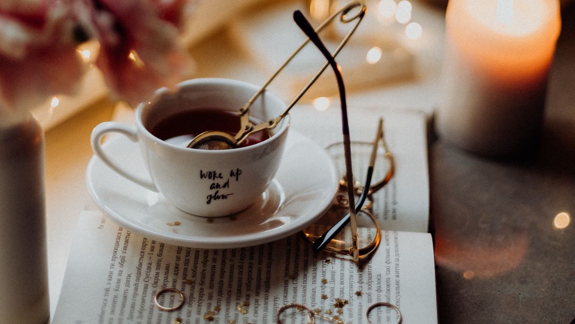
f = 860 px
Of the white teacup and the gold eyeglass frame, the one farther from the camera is the gold eyeglass frame.
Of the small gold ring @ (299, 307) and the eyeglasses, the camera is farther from the eyeglasses.
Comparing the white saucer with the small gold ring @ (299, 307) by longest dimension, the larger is the white saucer.
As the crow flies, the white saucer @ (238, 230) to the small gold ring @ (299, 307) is 57 millimeters.
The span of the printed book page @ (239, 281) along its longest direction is 205 millimeters.
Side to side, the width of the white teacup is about 107 millimeters.
